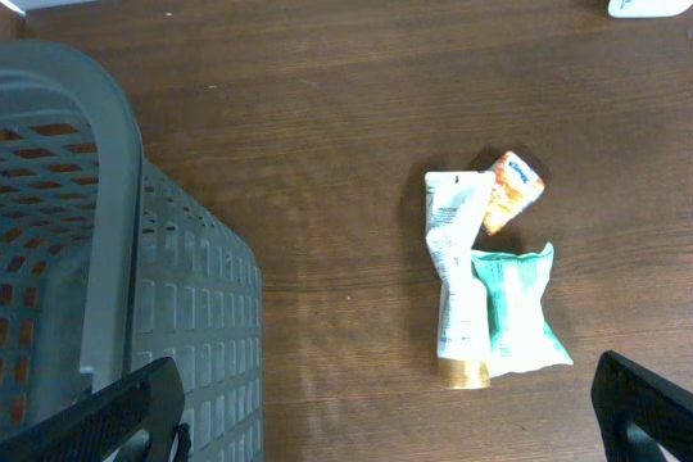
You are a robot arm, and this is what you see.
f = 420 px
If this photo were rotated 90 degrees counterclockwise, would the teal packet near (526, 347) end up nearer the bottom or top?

Top.

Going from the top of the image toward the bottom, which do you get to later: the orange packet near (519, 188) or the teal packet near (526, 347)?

The teal packet.

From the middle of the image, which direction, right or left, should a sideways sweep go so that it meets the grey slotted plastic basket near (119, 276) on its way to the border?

Left.

